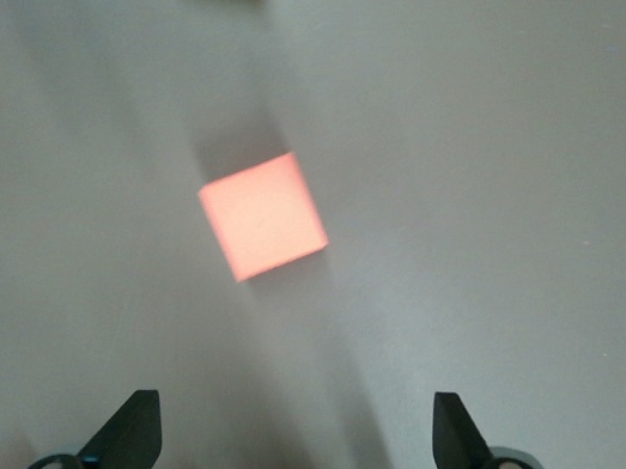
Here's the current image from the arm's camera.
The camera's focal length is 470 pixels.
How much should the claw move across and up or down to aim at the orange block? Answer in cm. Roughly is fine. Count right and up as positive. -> [-3, 7]
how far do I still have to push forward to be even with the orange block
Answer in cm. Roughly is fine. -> 13
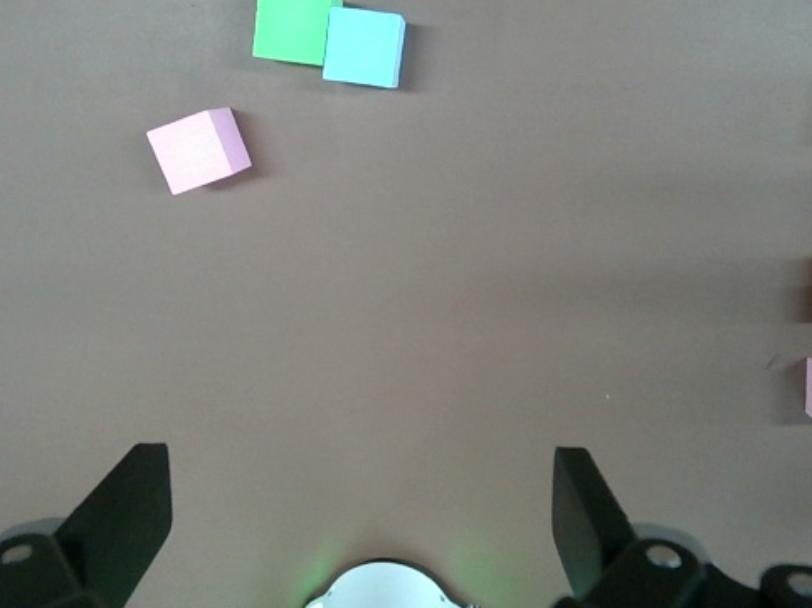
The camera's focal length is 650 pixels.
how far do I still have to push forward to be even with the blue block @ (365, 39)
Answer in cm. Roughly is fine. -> 39
